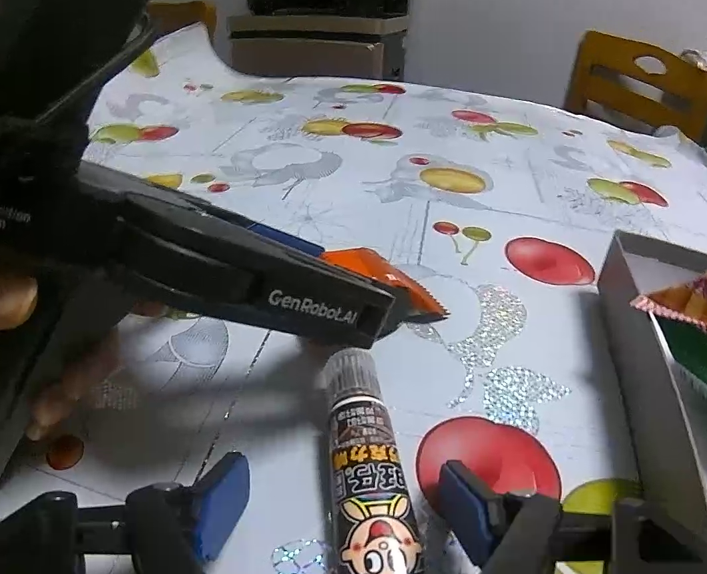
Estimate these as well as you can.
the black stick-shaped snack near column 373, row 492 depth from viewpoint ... 122 mm
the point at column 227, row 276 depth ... 119 mm
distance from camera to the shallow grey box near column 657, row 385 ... 165 mm
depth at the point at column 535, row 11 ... 1226 mm
